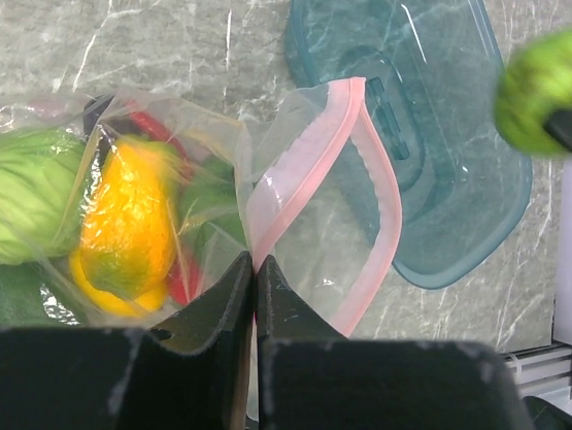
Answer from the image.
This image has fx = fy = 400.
**Question:** What is the Euclidean distance between pixel <530, 300> and pixel <146, 96>? (Unit: cm) A rough figure will do. Spell it out.
**Answer:** sixty-four centimetres

**Question:** Report the depth value at pixel <530, 300>. (Unit: cm) A rough figure will do. Spell it out.
**Answer:** sixty-five centimetres

**Question:** Which has the larger distance to the camera, pixel <534, 121> or pixel <515, 282>?
**Answer:** pixel <515, 282>

**Question:** Compute the depth of pixel <146, 96> in camera coordinates. (Unit: cm) A rough figure will do. Spell it out.
**Answer:** thirty-six centimetres

**Question:** In this picture, how far from the camera is pixel <98, 46>? (Unit: cm) A rough figure will do. Spell it out.
**Answer:** thirty-four centimetres

**Question:** What distance is pixel <66, 419> from the camera at? (Unit: cm) A rough figure will do. Spell it out.
**Answer:** three centimetres

**Question:** what is distance of pixel <113, 335> to the camera
(Unit: cm) A rough figure will do. Spell it out.
**Answer:** three centimetres

**Question:** distance from pixel <113, 335> to pixel <98, 46>? (Unit: cm) A rough figure will do. Spell it out.
**Answer:** thirty-seven centimetres

